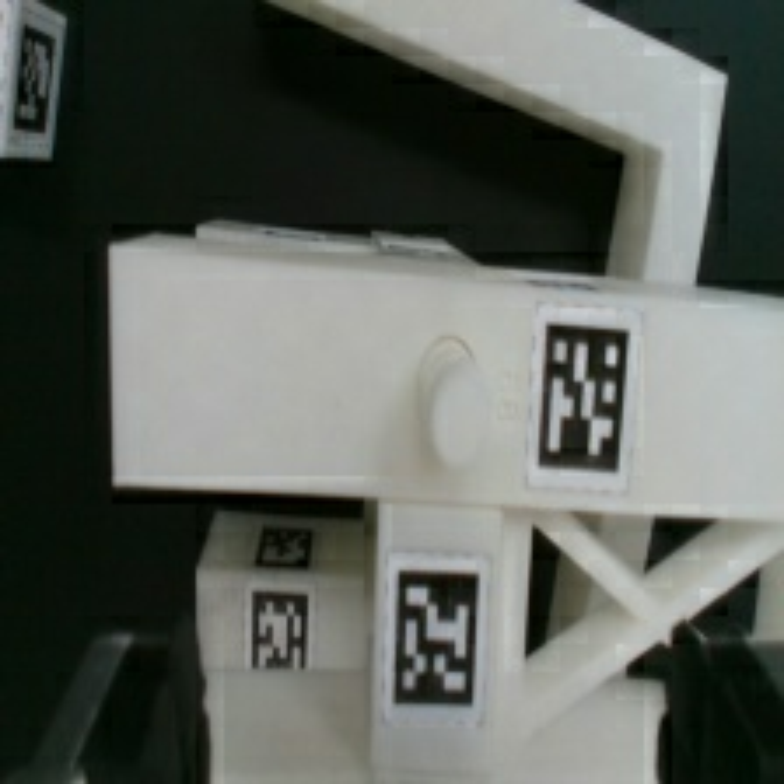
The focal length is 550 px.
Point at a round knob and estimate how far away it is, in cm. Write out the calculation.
Location: (456, 397)
Edges: (421, 404), (488, 404)
Span in the image = 488 - 421 = 67 px
Actual span ≈ 1.4 cm
Distance = focal length × actual span / span in the image = 550 × 1.4 / 67 = 11.5 cm
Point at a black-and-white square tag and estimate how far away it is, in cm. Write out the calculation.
Location: (582, 390)
Edges: (534, 395), (635, 401)
Span in the image = √((635 - 534)² + (401 - 395)²) = 101 px
Actual span ≈ 2.5 cm
Distance = focal length × actual span / span in the image = 550 × 2.5 / 101 = 13.6 cm
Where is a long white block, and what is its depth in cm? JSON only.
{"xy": [236, 369], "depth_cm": 12.5}
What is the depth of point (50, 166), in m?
0.210
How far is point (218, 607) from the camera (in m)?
0.204
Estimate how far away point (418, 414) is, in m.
0.129
